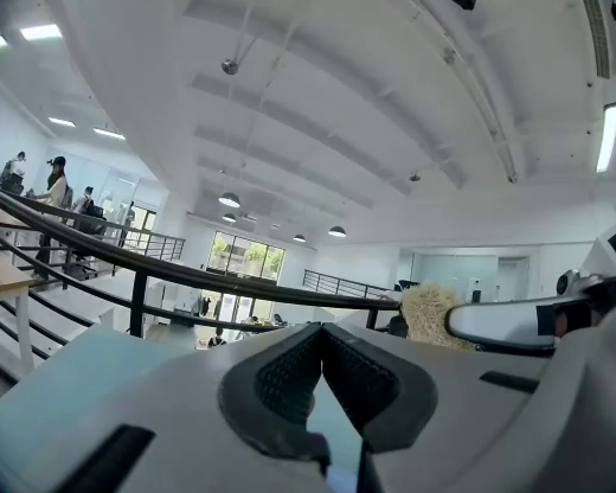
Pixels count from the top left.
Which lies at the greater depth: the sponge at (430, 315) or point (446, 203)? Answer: point (446, 203)
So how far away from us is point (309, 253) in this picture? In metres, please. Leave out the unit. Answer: 6.69
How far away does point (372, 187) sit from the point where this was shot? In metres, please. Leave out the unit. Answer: 4.48
